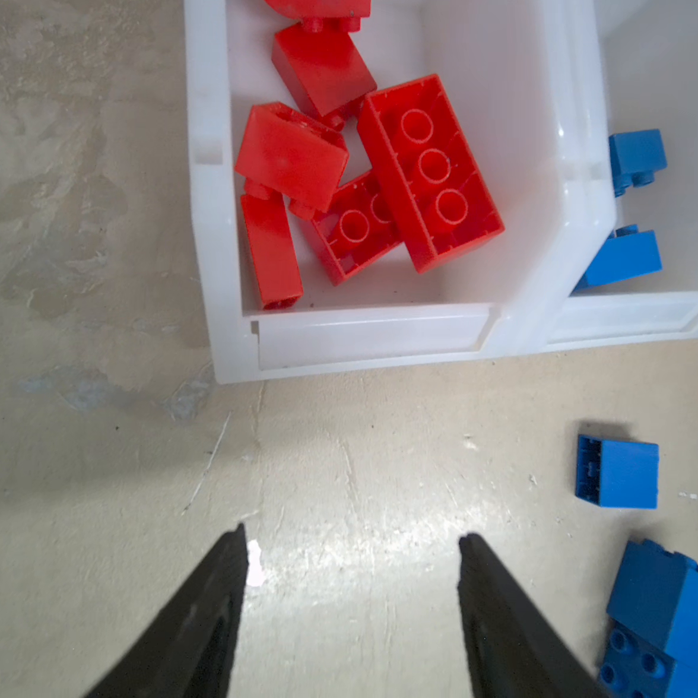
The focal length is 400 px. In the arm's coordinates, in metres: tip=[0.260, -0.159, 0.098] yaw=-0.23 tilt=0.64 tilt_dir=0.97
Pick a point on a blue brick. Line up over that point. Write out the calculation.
Blue brick: pixel (617, 466)
Going straight down, the gripper lands at: (301, 481)
Offset right in the picture ≈ 0.159 m
Offset up in the picture ≈ -0.001 m
Picture right, in the arm's axes = (cos(yaw), sin(yaw)) = (cos(-0.23), sin(-0.23)) = (0.974, -0.228)
Picture up, in the arm's axes = (-sin(yaw), cos(yaw)) = (0.228, 0.974)
Move = offset right · picture right + offset up · picture up = 0.159 · (0.974, -0.228) + (-0.001) · (0.228, 0.974) = (0.155, -0.037) m
New position = tip + move = (0.260, -0.159) + (0.155, -0.037) = (0.415, -0.196) m
Distance to move = √(0.155² + (-0.037)²) = 0.159 m
Lined up to begin with (within 0.02 m)? 0.159 ≥ 0.02, so no
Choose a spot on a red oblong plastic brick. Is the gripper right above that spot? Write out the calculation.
Red oblong plastic brick: pixel (320, 66)
Going straight down, the gripper lands at: (301, 481)
Offset right in the picture ≈ 0.004 m
Offset up in the picture ≈ 0.169 m
Picture right, in the arm's axes = (cos(yaw), sin(yaw)) = (cos(-0.23), sin(-0.23)) = (0.974, -0.228)
Picture up, in the arm's axes = (-sin(yaw), cos(yaw)) = (0.228, 0.974)
Move = offset right · picture right + offset up · picture up = 0.004 · (0.974, -0.228) + 0.169 · (0.228, 0.974) = (0.042, 0.164) m
New position = tip + move = (0.260, -0.159) + (0.042, 0.164) = (0.302, 0.005) m
Distance to move = √(0.042² + 0.164²) = 0.169 m
Lined up (within 0.02 m)? 0.169 ≥ 0.02, so no
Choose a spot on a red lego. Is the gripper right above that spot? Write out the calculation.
Red lego: pixel (427, 172)
Going straight down, the gripper lands at: (301, 481)
Offset right in the picture ≈ 0.042 m
Offset up in the picture ≈ 0.117 m
Picture right, in the arm's axes = (cos(yaw), sin(yaw)) = (cos(-0.23), sin(-0.23)) = (0.974, -0.228)
Picture up, in the arm's axes = (-sin(yaw), cos(yaw)) = (0.228, 0.974)
Move = offset right · picture right + offset up · picture up = 0.042 · (0.974, -0.228) + 0.117 · (0.228, 0.974) = (0.068, 0.104) m
New position = tip + move = (0.260, -0.159) + (0.068, 0.104) = (0.328, -0.055) m
Distance to move = √(0.068² + 0.104²) = 0.124 m
Lined up (within 0.02 m)? 0.124 ≥ 0.02, so no
